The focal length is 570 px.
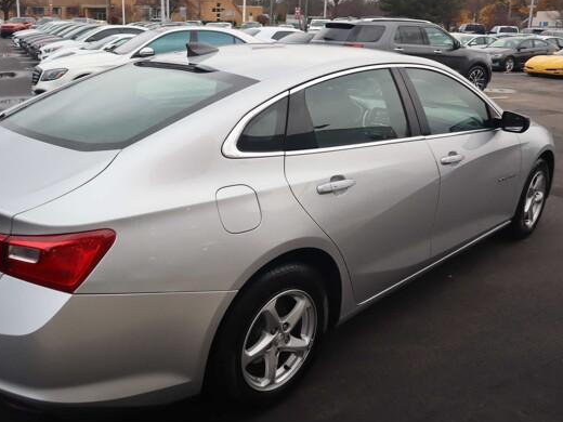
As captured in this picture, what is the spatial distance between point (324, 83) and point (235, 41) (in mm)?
9511

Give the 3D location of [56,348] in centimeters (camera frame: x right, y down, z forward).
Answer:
(-75, 46, 192)

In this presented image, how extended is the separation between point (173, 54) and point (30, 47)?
2396 centimetres

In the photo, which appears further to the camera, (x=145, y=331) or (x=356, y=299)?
(x=356, y=299)

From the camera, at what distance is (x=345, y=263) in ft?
9.29

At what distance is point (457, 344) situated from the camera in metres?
3.29

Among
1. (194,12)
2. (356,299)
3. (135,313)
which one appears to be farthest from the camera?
(194,12)

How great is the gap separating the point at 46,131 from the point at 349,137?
1.48 metres

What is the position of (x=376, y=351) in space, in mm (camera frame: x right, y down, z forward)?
(522, 773, 3207)

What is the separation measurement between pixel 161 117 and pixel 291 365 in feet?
4.27

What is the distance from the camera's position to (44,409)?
1971mm

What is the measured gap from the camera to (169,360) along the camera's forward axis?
7.13 feet

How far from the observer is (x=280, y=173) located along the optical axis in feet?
8.20

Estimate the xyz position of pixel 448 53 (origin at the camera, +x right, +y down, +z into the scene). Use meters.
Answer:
(4.19, -3.94, 14.37)

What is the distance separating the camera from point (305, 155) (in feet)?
8.70

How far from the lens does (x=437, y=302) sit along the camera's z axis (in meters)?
3.78

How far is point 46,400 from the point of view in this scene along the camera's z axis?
196 cm

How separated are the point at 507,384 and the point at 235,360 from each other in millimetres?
1444

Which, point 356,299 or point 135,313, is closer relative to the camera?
point 135,313

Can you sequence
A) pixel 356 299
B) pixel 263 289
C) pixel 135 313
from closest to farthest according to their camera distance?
pixel 135 313 → pixel 263 289 → pixel 356 299

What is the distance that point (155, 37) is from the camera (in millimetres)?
11356

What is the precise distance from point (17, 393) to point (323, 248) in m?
1.36

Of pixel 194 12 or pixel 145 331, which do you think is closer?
pixel 145 331
